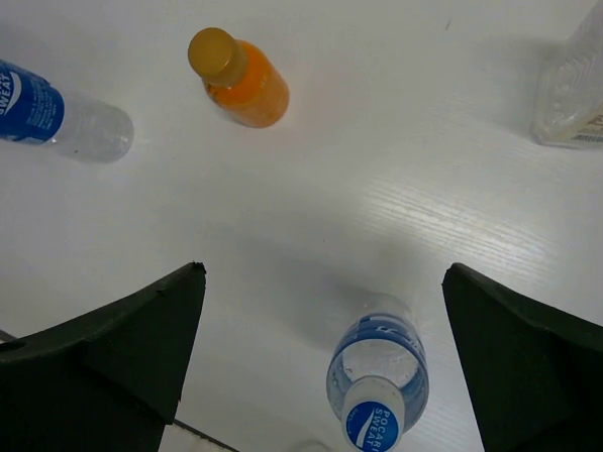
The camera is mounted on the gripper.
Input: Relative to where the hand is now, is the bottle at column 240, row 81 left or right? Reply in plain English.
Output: It's left for the bottle at column 240, row 81.
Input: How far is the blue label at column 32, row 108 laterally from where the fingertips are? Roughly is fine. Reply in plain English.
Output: Something like 24 cm left.
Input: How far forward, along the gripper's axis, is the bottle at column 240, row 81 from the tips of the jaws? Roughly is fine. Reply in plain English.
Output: Roughly 22 cm ahead of the tips.
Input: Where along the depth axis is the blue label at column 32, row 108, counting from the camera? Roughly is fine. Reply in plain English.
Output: Maybe 32 cm.
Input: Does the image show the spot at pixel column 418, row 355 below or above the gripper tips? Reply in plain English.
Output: In the image, the spot at pixel column 418, row 355 is below the gripper tips.
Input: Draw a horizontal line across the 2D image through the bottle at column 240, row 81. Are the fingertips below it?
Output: Yes.
